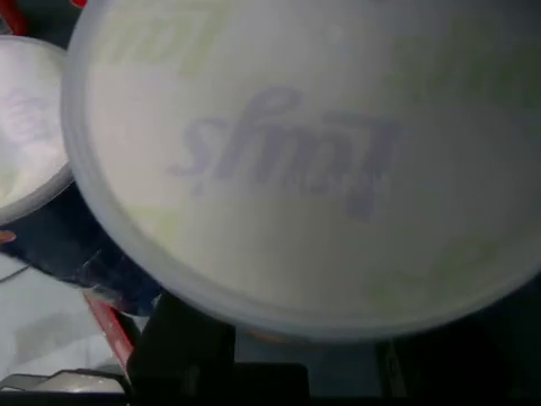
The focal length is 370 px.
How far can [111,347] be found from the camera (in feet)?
0.989

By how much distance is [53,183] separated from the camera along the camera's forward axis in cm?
11.0

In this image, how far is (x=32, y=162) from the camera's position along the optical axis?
111mm

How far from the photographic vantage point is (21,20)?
0.391 meters

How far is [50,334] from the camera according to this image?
322 mm

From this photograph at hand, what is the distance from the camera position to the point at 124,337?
28.7cm

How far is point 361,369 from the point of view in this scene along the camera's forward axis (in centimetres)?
26.0

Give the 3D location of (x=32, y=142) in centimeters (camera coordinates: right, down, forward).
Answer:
(-7.3, -1.8, 11.3)

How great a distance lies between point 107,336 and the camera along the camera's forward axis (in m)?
0.301

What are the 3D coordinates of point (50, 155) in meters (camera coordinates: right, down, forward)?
(-0.067, -0.014, 0.111)

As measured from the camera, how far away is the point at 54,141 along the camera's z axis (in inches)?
4.44
